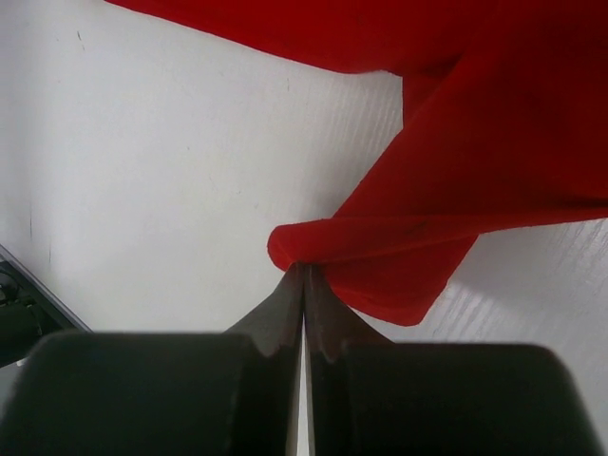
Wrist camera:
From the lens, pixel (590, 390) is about 5.9 inches away.
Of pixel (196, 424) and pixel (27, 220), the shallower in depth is pixel (196, 424).
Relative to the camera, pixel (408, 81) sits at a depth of 6.4 inches.
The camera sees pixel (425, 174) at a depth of 5.8 inches.
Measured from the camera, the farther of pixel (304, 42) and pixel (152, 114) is pixel (152, 114).
